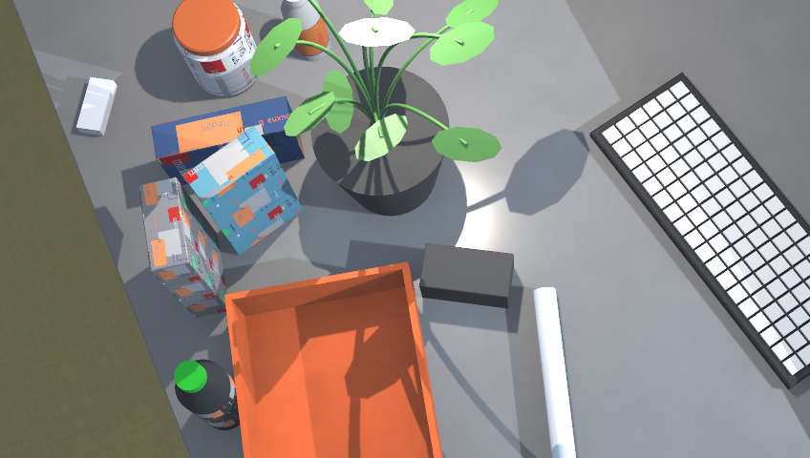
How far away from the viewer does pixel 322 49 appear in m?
1.169

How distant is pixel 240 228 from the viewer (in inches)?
56.40

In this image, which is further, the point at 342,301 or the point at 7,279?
the point at 7,279

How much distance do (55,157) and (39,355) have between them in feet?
1.273

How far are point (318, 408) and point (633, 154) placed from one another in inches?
17.86

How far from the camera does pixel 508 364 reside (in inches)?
56.22

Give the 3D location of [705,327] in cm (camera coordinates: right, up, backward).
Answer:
(32.7, -10.8, -142.2)

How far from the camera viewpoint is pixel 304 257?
4.876ft

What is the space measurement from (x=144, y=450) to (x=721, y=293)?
1.254 metres

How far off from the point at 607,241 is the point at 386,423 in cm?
31.9

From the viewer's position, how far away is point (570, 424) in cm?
138.3

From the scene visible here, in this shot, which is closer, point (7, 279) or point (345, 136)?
point (345, 136)

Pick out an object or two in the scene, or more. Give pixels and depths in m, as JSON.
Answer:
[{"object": "block", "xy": [96, 106], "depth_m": 1.550}]

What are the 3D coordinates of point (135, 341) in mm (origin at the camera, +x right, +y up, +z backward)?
(-493, -205, -2385)

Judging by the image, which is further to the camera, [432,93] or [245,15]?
[245,15]

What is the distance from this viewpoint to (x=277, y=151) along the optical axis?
1487 millimetres

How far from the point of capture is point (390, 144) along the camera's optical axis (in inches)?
49.10

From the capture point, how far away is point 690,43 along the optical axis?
1.527m
